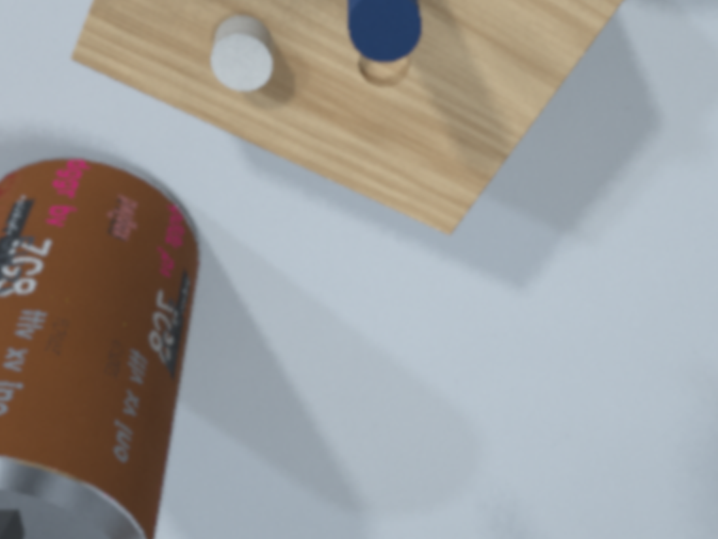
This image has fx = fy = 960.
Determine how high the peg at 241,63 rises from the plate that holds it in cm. 0.8 cm
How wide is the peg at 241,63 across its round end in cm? 1.2 cm
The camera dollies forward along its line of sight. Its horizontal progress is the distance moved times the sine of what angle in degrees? 37°
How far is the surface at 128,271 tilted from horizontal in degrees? 90°
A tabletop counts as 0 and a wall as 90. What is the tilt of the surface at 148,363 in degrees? 90°
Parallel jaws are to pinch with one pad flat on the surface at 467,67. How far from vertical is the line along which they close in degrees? 0°
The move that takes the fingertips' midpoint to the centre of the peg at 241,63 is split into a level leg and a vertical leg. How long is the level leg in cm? 2.6 cm
